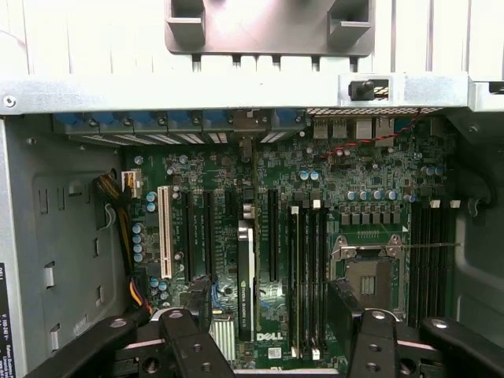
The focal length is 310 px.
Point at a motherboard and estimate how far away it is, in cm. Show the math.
Position in the image: (280, 218)
Endpoints: (134, 249), (411, 242)
Apparent size = sqrt((411 - 134)**2 + (249 - 242)**2) = 277 px
Actual size ~ 27.2 cm
Depth = focal length * actual size / apparent size = 310 * 27.2 / 277 = 30.4 cm
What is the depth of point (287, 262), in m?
0.304
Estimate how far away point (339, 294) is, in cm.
12.3
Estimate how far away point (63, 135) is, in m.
0.185
